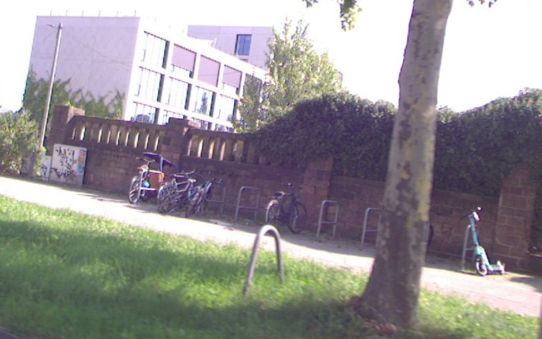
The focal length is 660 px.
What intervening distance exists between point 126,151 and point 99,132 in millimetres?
1523

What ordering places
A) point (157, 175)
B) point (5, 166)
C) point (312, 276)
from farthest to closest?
point (5, 166) → point (157, 175) → point (312, 276)

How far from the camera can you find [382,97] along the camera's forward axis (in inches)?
661

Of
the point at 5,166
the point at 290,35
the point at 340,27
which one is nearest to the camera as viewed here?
the point at 340,27

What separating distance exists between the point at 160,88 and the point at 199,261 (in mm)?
60208

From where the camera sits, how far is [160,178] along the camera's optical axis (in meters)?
17.7

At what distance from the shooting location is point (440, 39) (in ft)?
20.2

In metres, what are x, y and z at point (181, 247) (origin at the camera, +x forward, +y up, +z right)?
(9.09, -1.03, -1.24)

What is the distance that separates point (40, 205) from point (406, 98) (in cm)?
801

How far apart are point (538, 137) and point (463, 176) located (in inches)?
70.9

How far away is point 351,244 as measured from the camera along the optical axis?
48.5ft

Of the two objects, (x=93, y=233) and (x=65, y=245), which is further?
(x=93, y=233)

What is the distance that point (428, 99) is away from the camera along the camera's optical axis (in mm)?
6172

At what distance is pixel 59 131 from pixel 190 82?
49.4 m

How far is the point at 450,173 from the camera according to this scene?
15.2 metres

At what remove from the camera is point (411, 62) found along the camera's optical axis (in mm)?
6178

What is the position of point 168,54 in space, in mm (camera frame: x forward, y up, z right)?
(66319, 11244, -10316)

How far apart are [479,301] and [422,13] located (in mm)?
4189

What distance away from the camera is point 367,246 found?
48.5ft

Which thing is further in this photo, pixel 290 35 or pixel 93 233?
pixel 290 35

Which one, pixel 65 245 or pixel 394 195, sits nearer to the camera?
pixel 394 195

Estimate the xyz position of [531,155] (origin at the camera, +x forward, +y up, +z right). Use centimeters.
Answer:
(1395, 29, 541)

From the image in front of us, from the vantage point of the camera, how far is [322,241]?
47.1 feet
